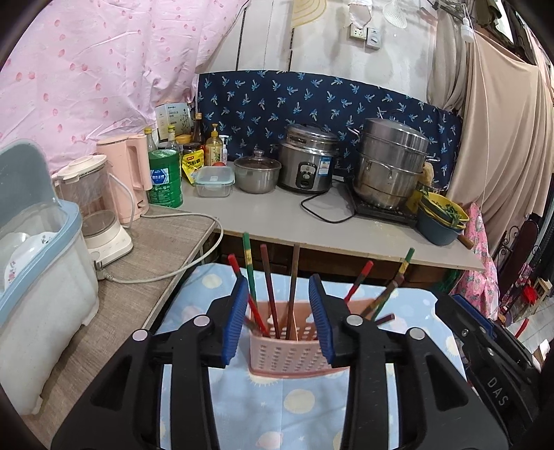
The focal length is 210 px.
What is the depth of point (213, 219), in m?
0.579
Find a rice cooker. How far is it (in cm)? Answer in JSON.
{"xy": [308, 152], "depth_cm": 76.1}
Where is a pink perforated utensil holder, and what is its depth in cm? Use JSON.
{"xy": [277, 358], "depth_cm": 25.5}
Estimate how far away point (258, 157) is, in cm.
79.7
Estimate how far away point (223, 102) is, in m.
0.957
